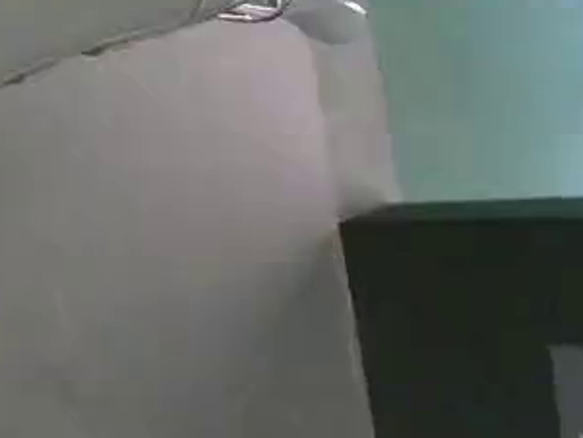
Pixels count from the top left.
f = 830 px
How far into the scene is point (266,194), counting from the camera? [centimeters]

About 32.1 cm

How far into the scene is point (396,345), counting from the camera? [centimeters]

About 34.1 cm

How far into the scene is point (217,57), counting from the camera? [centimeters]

About 30.4 cm

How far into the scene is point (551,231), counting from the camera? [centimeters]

About 27.8 cm

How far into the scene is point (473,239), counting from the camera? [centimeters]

About 30.1 cm

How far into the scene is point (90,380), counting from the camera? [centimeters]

About 26.6 cm

